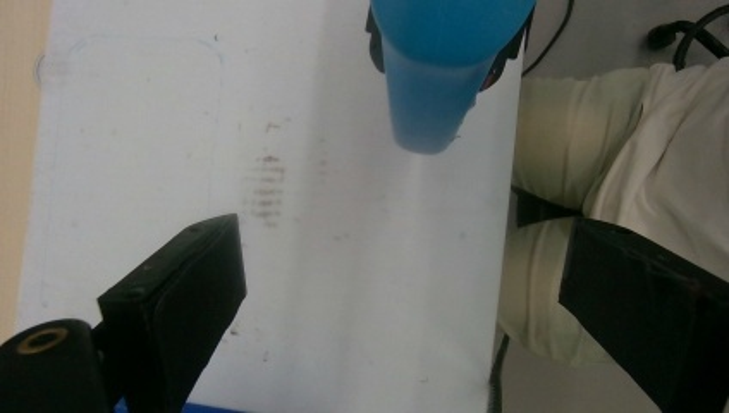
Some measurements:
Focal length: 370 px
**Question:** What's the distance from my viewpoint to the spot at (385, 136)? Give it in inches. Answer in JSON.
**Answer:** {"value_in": 14.8}

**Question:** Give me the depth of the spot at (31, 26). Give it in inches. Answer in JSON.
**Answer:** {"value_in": 16.6}

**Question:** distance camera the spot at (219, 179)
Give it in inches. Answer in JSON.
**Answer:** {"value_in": 15.4}

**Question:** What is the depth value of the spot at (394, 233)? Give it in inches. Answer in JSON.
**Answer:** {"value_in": 14.7}

